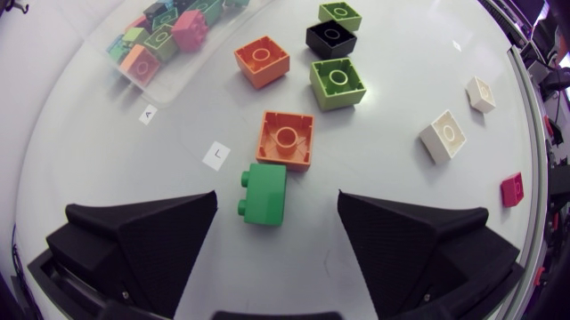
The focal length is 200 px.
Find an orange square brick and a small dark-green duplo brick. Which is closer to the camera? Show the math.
Orange square brick: at (287, 140), depth ≈ 12.8 cm
Small dark-green duplo brick: at (265, 196), depth ≈ 9.9 cm
Depths: 9.9 < 12.8
Answer: small dark-green duplo brick
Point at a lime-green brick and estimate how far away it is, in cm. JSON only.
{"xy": [337, 82], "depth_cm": 14.0}
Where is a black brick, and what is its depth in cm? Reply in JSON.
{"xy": [330, 37], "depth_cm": 14.5}
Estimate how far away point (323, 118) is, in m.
0.145
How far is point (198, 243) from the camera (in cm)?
8.2
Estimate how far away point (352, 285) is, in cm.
10.5
